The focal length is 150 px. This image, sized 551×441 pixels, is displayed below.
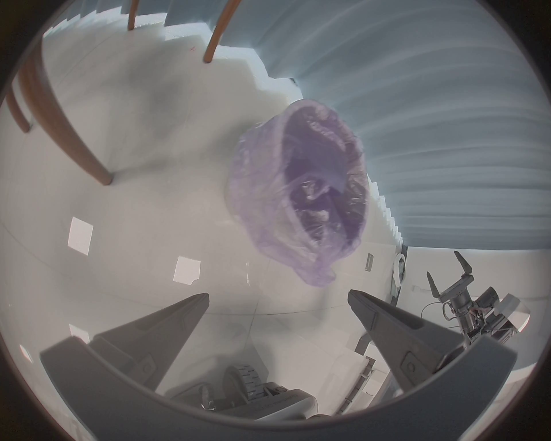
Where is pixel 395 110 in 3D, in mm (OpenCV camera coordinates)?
(415, -384, 350)

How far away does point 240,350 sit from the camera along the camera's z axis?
0.342 meters

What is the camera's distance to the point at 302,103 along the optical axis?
156 mm

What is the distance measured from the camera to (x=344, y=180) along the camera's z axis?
248 millimetres

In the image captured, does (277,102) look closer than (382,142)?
Yes

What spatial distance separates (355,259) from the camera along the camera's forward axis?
723 millimetres

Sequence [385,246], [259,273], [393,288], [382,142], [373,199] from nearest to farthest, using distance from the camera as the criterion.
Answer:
[259,273] → [382,142] → [373,199] → [385,246] → [393,288]

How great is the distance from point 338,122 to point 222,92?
34.3cm

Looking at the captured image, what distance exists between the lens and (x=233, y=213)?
35.5cm

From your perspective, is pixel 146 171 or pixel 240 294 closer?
pixel 146 171

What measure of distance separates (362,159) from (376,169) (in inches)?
25.75

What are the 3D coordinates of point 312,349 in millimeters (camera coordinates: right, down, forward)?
(171, 588, 537)

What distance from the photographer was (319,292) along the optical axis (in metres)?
0.543

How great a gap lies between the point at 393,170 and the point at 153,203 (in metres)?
1.003

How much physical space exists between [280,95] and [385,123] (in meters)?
0.399

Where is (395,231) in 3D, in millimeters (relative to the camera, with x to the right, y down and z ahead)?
(1267, 113, 1304)

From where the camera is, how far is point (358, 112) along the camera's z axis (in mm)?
446

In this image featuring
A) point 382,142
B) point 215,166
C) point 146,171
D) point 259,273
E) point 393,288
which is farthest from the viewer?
point 393,288

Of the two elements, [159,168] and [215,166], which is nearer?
[159,168]

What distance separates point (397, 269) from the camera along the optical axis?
131.0cm

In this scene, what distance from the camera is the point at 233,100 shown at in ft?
1.130

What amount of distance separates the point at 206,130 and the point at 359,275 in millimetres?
968

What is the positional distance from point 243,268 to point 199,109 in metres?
0.421
